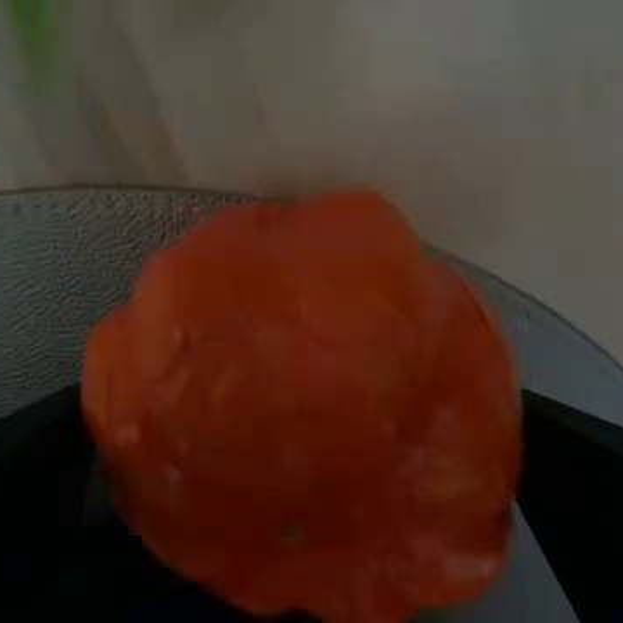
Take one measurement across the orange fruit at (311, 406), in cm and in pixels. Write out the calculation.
Actual span ≈ 6.9 cm
Edges: (83, 406), (520, 406)
Apparent span = 520 - 83 = 437 px
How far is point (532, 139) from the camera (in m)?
0.112
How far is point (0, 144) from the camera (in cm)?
11.2
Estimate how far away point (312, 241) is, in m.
0.085
